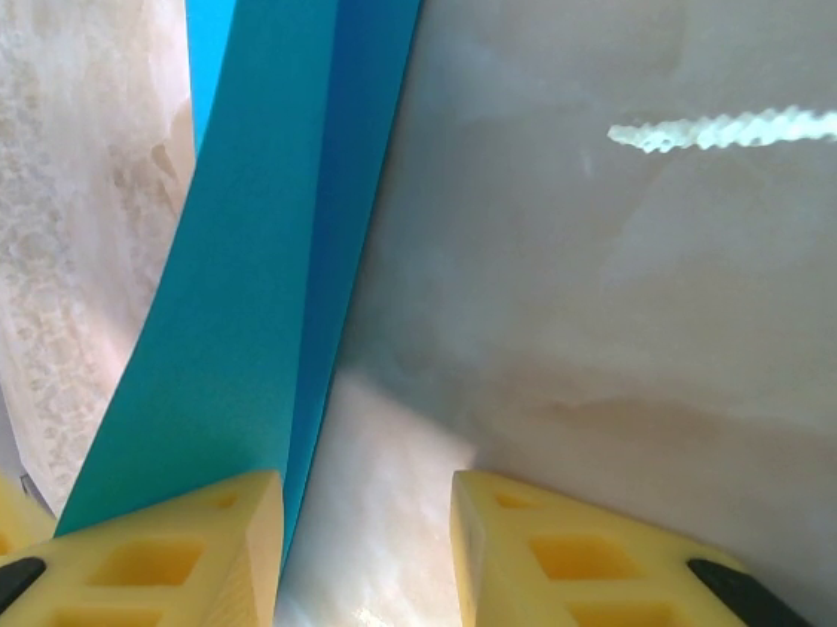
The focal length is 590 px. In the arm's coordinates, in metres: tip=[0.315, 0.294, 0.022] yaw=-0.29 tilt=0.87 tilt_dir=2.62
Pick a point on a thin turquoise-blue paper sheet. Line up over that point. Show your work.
Thin turquoise-blue paper sheet: pixel (213, 403)
Going straight down, the gripper lands at: (427, 465)
Gap right in the image ≈ -0.012 m
Gap up in the image ≈ 0.019 m
Image right, in the arm's axes = (cos(yaw), sin(yaw)) = (cos(-0.29), sin(-0.29)) = (0.958, -0.286)
Image up, in the arm's axes = (-sin(yaw), cos(yaw)) = (0.286, 0.958)
Move = gap right × image right + gap up × image up = -0.012 × (0.958, -0.286) + 0.019 × (0.286, 0.958) = (-0.006, 0.022) m
Target = tip + move = (0.315, 0.294) + (-0.006, 0.022) = (0.309, 0.316) m
Length of the move = √((-0.006)² + 0.022²) = 0.023 m
Lined up to begin with (within 0.02 m)? 0.023 ≥ 0.02, so no
